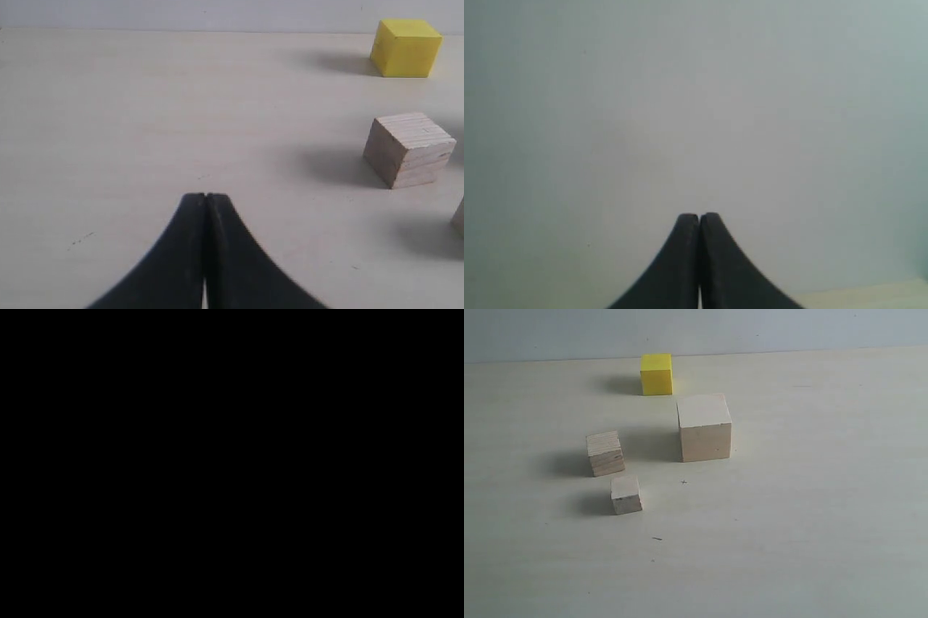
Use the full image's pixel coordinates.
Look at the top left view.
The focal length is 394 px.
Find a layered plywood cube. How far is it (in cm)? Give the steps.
Position in the image: (409, 149)
Opposite edges: (373, 123), (437, 176)
Size in the image = sqrt((437 - 373)^2 + (176 - 123)^2) = 83 px
Real size ≈ 7.5 cm
Distance = focal length * real size / size in the image = 394 * 7.5 / 83 = 35.6 cm
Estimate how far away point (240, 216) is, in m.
0.342
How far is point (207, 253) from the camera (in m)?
0.100
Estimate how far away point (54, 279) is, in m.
0.294
